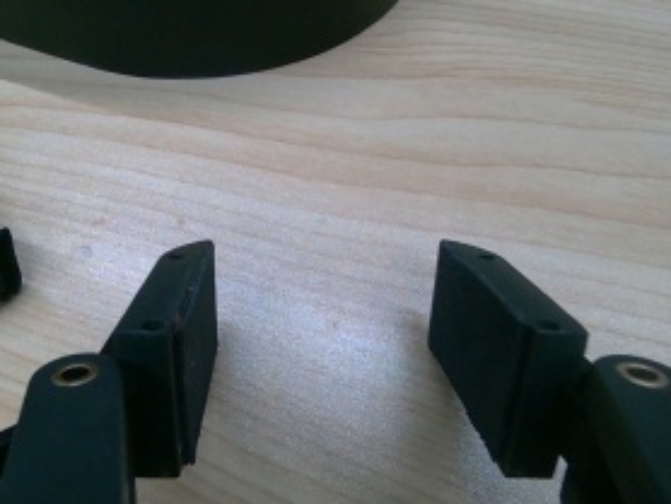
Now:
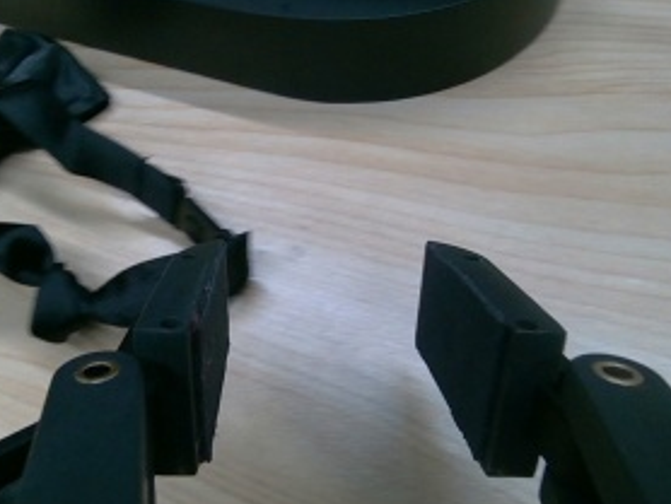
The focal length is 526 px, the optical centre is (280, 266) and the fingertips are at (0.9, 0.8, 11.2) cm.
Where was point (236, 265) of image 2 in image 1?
[4, 266]
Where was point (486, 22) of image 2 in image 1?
out of view
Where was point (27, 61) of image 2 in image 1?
out of view
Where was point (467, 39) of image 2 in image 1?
[309, 10]
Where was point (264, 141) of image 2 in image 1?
[68, 119]
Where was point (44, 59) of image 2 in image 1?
out of view
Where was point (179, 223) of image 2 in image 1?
out of view
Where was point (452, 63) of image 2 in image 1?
[292, 37]
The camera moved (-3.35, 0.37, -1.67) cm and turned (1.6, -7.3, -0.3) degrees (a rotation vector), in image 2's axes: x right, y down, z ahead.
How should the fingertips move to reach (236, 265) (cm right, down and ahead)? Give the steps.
In image 1: (4, 266)
Lens distortion: small
Corrected for the turn = (4, 266) rotated by (-1.6, 7.3, 0.3) degrees = (84, 279)
Shift in x = 84 - 236 = -152 px
Pixels from centre = 84 - 280 = -196 px
Depth = (focal length * move right - pixels from centre * move ahead) / shift = (526 * (-3.35) - (-196) * (-1.67)) / (-152) = (-1762.1 - 327.32) / (-152) = -2089.42 / (-152) = 13.7 cm
Right of the camera = (x - centre x) * depth / focal length = (236 - 280) * 13.7 / 526 = -1.1 cm
Down from the camera = (y - centre y) * depth / focal length = (265 - 266) * 13.7 / 526 = 0.0 cm
From the fingertips = (right, down, depth) - fingertips = (-1.1, 0.0, 13.7) - (0.9, 0.8, 11.2) = (-2.0, -0.8, 2.5) cm
Between the fingers? no
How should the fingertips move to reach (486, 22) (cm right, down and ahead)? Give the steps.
In image 1: out of view, so can't triangulate
Depth ~ 15.0 cm
Right of the camera = (x - centre x) * depth / focal length = (486 - 280) * 15.0 / 526 = 5.9 cm
Down from the camera = (y - centre y) * depth / focal length = (22 - 266) * 15.0 / 526 = -7.0 cm
From the fingertips = (right, down, depth) - fingertips = (5.9, -7.0, 15.0) - (0.9, 0.8, 11.2) = (5.0, -7.8, 3.8) cm
Between the fingers? no
